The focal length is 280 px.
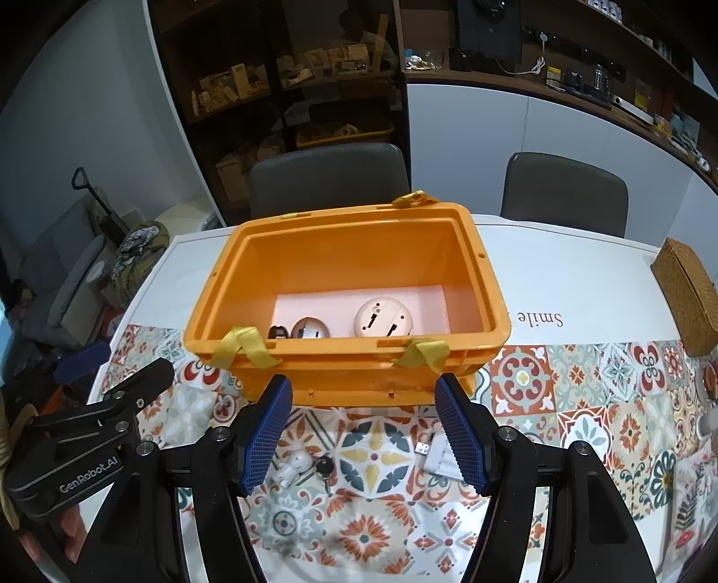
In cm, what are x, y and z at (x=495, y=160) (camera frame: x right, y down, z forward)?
(44.7, -50.1, 76.2)

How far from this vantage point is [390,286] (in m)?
0.40

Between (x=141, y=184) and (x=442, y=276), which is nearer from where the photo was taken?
(x=442, y=276)

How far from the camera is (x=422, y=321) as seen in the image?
1.202 feet

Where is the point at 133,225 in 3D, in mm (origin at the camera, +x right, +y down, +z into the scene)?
(-1609, -586, 1374)

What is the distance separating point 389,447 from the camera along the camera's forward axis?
28.6 centimetres

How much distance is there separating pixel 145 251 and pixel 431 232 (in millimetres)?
1359

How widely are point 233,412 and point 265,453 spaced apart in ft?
0.98

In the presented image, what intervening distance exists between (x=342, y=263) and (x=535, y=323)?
0.29m

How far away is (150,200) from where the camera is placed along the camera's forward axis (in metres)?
1.33

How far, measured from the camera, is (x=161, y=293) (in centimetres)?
49.8

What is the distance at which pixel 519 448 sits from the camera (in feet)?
0.22

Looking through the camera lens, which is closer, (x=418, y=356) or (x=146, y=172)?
(x=418, y=356)

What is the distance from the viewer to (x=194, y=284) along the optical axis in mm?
498

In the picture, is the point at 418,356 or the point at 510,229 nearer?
the point at 418,356

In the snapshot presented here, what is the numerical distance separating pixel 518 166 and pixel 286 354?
1.793 ft

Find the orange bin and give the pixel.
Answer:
(341,371)

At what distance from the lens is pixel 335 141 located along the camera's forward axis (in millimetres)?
887
